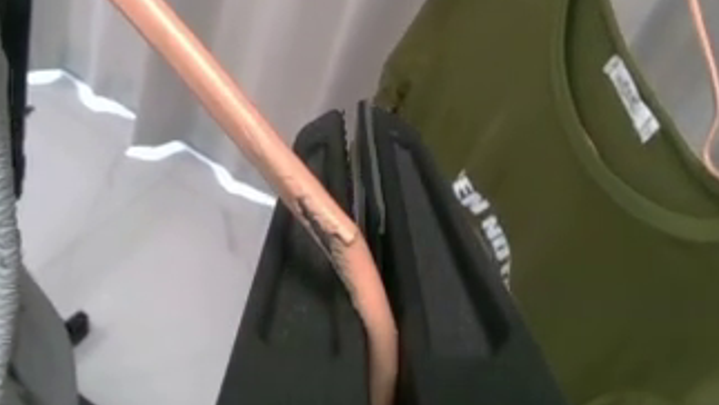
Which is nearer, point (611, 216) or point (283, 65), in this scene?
point (611, 216)

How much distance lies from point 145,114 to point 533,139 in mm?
1291

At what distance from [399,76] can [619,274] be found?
29.7 centimetres

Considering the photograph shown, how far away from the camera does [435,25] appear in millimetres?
677

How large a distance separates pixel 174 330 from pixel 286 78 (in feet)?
1.835

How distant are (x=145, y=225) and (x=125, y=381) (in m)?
0.390

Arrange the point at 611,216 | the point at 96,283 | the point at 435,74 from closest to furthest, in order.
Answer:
1. the point at 611,216
2. the point at 435,74
3. the point at 96,283

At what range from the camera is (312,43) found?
1.427 meters

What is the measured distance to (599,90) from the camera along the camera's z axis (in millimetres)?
510

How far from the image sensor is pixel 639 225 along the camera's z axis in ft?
1.587

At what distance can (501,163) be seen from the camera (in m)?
0.580

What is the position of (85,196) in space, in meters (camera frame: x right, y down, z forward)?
(-0.612, -0.012, 1.561)

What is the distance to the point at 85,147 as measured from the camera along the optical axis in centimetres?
166.6

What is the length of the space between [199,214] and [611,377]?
4.043 ft

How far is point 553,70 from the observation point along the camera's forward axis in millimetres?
526

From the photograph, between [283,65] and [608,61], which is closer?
[608,61]

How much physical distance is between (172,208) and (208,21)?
430mm

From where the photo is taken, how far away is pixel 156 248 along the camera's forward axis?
59.86 inches

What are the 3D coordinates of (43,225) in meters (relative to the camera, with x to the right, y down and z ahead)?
(-0.662, 0.050, 1.456)

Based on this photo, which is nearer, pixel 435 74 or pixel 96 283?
pixel 435 74

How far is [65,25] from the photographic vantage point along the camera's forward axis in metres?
1.723

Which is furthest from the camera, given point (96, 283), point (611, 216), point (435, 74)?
point (96, 283)

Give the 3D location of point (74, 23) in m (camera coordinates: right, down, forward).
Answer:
(-0.713, -0.447, 1.714)
